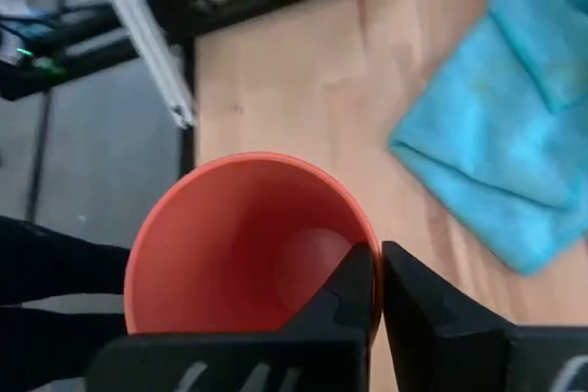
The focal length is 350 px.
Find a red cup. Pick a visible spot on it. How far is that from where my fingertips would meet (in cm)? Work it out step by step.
Where the fingertips would meet: pixel (379, 257), depth ≈ 10.9 cm
Red cup: pixel (253, 229), depth ≈ 14.0 cm
Ahead = object depth - fingertip depth = 14.0 - 10.9 = 3.1 cm
Right of the fingertips ≈ -4.7 cm
Down from the fingertips ≈ -0.6 cm
Straight-line distance = √(ahead² + right² + down²) = √(3.1² + (-4.7)² + (-0.6)²) = 5.7 cm
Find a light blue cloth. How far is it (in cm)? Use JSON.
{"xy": [526, 139], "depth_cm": 26.1}
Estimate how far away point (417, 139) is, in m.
0.281
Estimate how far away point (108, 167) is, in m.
1.559
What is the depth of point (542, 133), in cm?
25.9
